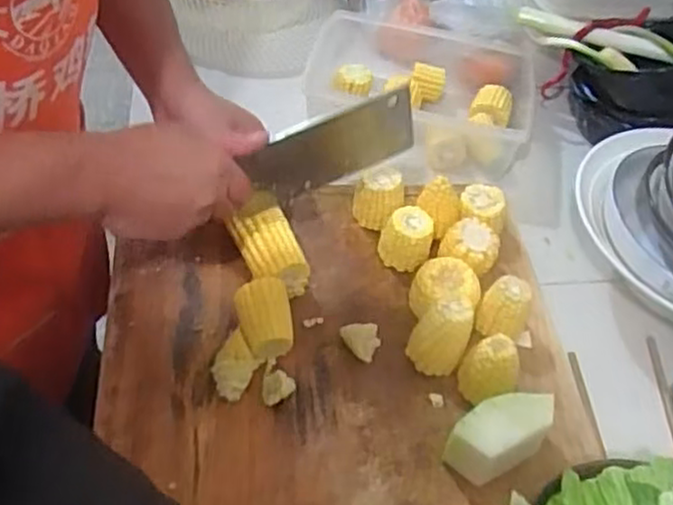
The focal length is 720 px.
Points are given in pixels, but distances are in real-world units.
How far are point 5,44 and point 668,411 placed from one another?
683mm

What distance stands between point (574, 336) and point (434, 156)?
0.917ft

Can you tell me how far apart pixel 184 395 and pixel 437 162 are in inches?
17.59

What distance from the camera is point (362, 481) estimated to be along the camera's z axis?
65.0 cm

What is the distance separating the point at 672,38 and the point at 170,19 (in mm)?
656

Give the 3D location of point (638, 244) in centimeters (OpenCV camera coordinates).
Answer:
(34.5, -1.3, 83.2)

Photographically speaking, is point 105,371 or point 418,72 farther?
point 418,72

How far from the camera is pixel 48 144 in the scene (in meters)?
0.52

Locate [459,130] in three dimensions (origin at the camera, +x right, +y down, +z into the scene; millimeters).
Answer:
(156, -157, 903)

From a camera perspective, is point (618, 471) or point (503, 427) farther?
point (503, 427)

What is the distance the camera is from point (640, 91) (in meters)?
0.88

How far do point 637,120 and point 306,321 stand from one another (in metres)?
0.49

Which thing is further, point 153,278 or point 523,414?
point 153,278

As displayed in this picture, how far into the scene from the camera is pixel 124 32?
786 mm

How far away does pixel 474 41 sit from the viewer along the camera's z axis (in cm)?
100.4

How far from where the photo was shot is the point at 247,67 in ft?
3.80

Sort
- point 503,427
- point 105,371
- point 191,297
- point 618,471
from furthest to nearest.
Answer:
point 191,297 > point 105,371 > point 503,427 > point 618,471

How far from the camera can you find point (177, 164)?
1.932 ft

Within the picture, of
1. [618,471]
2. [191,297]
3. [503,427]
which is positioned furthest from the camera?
[191,297]

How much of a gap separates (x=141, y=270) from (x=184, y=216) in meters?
0.21

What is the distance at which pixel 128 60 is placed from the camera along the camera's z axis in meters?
0.79

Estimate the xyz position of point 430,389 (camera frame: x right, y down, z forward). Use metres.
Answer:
(0.089, 0.127, 0.712)

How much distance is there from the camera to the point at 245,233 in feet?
2.47
